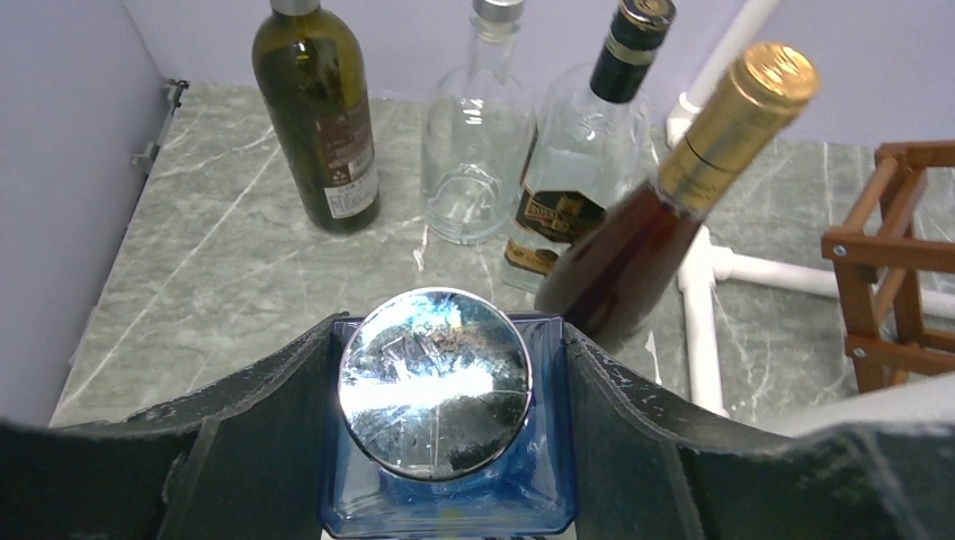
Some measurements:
[request] Quick check: the gold cap at (767, 87) wider than 0.01 meters? Answer yes or no.
[reply] Yes.
[request] which one closer to camera, the brown lattice rack at (880, 259) or the gold cap at (767, 87)?
[reply] The gold cap.
[request] From this vantage point, how far off is the bottle at (306, 53)?
[reply] 0.309 meters.
